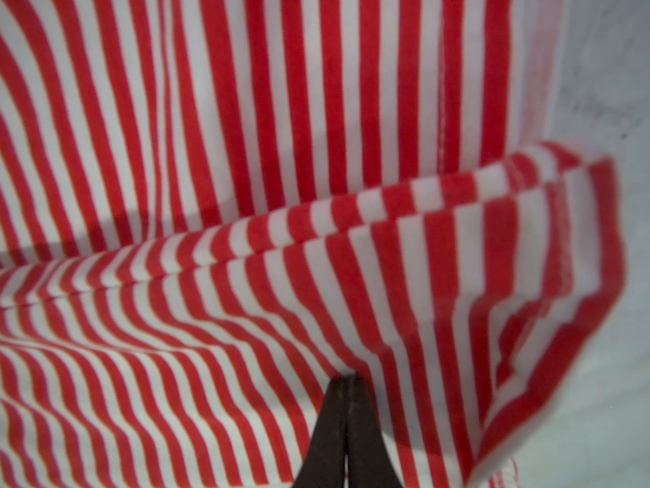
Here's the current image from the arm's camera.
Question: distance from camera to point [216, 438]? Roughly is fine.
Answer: 11 cm

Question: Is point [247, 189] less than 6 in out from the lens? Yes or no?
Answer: Yes

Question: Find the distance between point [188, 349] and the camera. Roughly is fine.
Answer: 10 cm

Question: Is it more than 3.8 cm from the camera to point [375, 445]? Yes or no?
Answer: Yes

